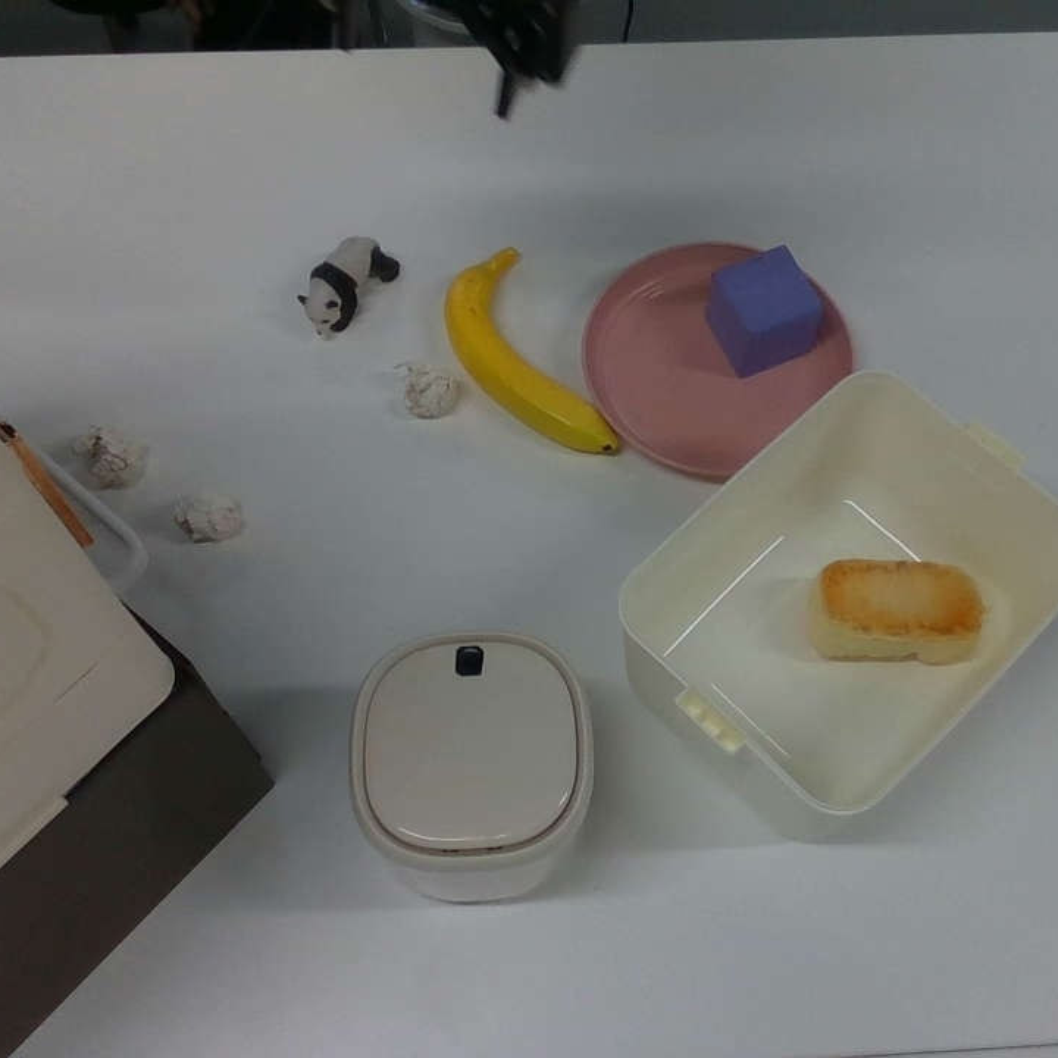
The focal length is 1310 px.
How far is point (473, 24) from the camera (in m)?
0.636
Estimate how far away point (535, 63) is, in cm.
66.0
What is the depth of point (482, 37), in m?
0.642
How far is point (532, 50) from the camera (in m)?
0.661
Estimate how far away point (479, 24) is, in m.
0.635
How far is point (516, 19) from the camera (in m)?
0.658
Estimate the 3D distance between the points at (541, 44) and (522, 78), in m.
0.030
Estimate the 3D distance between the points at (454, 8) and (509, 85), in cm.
5.8
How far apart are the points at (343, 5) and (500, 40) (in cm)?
9.1
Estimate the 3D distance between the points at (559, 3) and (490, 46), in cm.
4.9
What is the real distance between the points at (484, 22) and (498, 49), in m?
0.020
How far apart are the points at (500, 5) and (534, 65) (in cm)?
3.3
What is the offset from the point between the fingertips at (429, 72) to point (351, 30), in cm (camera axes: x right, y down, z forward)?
-3.9, -1.7, -1.7
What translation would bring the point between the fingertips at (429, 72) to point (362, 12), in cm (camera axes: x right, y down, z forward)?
-3.5, -2.8, -1.1
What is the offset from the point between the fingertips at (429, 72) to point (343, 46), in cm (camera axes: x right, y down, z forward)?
-4.5, -1.1, -0.9
